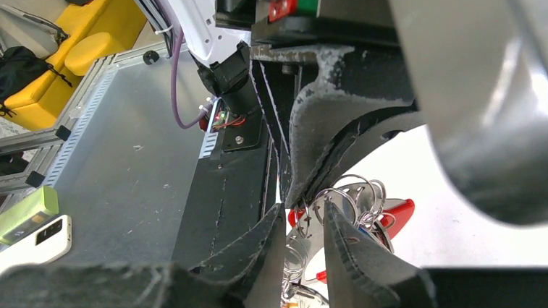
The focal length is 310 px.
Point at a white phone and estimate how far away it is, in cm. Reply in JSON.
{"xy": [48, 244], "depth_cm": 52.6}
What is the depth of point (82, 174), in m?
0.619
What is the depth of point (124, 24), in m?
2.605
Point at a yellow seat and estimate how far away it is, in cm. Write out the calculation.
Location: (98, 45)
Opposite edges: (66, 67), (114, 38)
Size in the image = √((114 - 66)² + (67 - 38)²) = 56 px
Actual size ≈ 36.3 cm
Distance from the camera = focal length · actual size / size in the image = 310 · 36.3 / 56 = 200.9 cm
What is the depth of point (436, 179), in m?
0.398
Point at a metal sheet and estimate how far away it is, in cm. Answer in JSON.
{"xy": [122, 183], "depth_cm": 57.2}
